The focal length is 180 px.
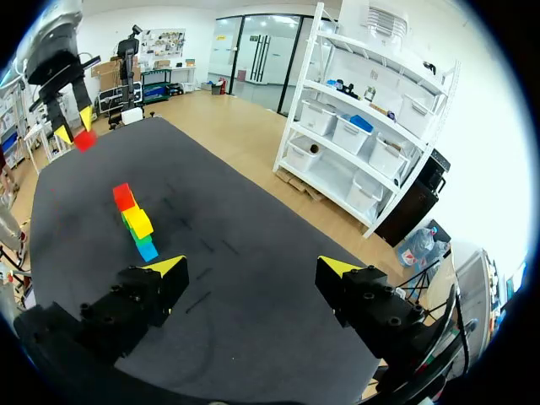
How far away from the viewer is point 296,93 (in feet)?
4.103

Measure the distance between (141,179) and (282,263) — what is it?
1.367 ft

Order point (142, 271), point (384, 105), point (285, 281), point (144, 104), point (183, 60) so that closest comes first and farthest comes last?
1. point (142, 271)
2. point (285, 281)
3. point (384, 105)
4. point (144, 104)
5. point (183, 60)

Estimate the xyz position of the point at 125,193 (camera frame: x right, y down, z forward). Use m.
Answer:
(-0.212, -0.005, 0.225)

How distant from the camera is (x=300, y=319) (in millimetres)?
251

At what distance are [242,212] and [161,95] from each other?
343.8 cm

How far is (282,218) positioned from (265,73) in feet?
11.471

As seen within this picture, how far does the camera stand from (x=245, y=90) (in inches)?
131.49

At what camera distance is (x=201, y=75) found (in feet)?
10.669

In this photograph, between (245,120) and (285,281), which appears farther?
(245,120)

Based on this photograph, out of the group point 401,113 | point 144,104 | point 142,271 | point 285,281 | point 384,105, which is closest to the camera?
point 142,271

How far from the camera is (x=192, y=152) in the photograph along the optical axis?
540 millimetres

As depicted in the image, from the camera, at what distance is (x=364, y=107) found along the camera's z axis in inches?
39.19

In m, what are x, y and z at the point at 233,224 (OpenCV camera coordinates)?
(-0.054, 0.058, 0.375)

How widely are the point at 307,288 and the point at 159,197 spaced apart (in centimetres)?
38.3

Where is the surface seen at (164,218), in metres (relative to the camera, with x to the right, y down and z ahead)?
(-0.204, 0.048, 0.345)

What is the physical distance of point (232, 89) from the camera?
348.2 centimetres

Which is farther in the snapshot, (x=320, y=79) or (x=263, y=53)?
(x=263, y=53)

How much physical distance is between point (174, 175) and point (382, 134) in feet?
5.385

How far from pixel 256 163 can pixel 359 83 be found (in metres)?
1.332

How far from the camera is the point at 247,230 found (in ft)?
1.216

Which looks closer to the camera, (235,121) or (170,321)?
(170,321)

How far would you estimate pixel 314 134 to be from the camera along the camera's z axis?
52.12 inches
